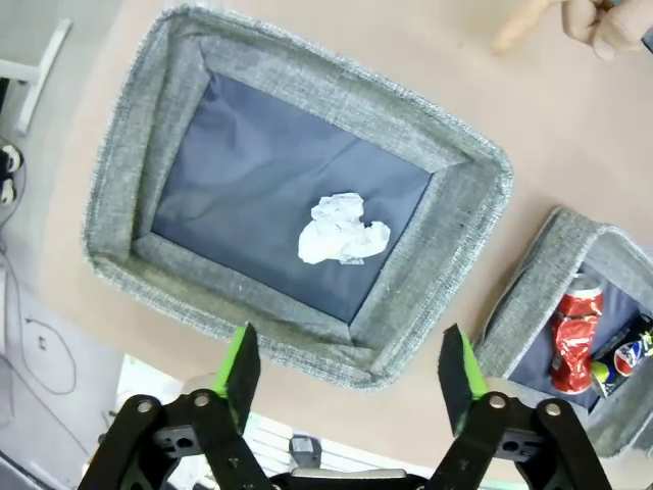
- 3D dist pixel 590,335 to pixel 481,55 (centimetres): 30
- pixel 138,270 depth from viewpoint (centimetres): 30
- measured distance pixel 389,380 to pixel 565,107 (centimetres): 31
